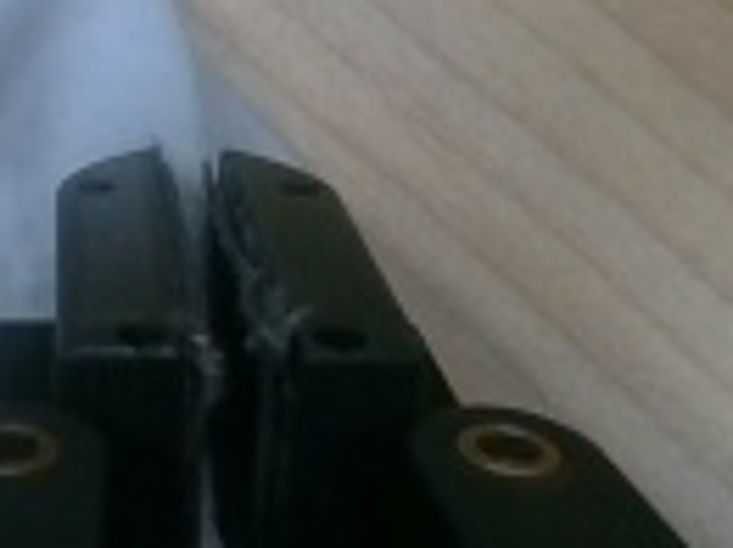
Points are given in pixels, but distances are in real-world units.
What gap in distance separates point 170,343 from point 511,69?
0.068m

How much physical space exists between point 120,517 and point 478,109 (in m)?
0.068

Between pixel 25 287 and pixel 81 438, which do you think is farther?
pixel 25 287

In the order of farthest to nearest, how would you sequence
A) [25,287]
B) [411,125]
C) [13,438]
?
1. [411,125]
2. [25,287]
3. [13,438]

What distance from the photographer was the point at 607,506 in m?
0.073

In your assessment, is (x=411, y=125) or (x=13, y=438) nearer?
(x=13, y=438)

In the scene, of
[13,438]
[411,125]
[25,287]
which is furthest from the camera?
[411,125]

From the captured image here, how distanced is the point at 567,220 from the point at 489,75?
1.7 centimetres

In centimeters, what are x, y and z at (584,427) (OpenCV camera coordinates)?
(2.0, 1.4, 12.5)

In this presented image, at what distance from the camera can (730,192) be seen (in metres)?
0.133

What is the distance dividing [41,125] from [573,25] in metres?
0.059

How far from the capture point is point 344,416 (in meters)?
0.078

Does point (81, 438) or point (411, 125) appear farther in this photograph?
point (411, 125)

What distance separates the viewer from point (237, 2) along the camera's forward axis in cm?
12.9

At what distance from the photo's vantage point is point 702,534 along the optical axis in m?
0.124

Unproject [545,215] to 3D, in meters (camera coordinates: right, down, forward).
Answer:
(0.017, -0.006, 0.129)

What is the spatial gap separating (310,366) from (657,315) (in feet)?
0.199

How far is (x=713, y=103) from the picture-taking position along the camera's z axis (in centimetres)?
13.5

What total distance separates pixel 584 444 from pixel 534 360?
0.154 ft

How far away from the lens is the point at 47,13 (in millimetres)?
109

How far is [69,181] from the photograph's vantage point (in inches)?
3.71

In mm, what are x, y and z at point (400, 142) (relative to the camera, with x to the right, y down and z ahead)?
(3, -14, 129)

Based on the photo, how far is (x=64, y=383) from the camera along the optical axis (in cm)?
7.4
